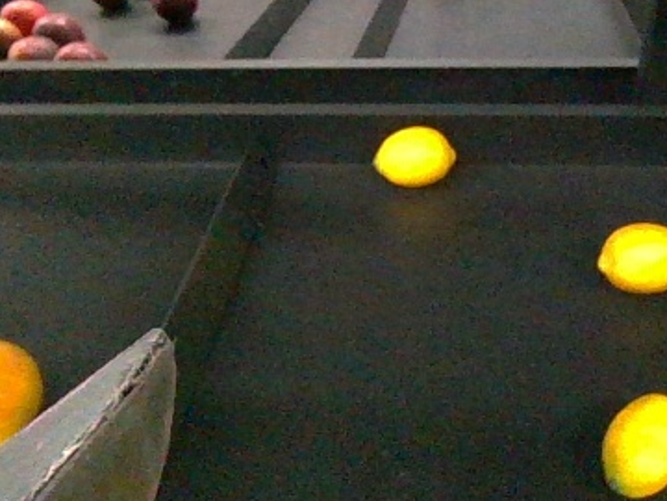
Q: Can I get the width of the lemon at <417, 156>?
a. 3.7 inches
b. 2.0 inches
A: a.
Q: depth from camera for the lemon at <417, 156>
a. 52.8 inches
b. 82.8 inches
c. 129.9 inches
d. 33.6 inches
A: d.
